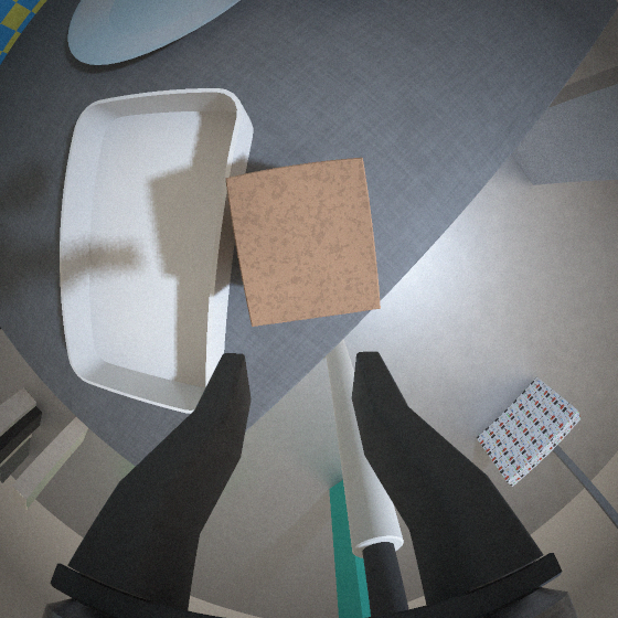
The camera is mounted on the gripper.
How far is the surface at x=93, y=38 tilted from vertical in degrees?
roughly 67 degrees
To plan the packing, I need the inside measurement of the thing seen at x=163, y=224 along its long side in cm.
roughly 27.2 cm
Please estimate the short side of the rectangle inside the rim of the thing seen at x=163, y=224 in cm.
roughly 16.2 cm
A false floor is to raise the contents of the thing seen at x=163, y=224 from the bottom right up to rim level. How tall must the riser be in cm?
roughly 4.3 cm
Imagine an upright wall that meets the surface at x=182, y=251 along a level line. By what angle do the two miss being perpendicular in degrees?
roughly 0 degrees
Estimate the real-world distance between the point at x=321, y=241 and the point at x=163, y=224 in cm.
roughly 17.0 cm
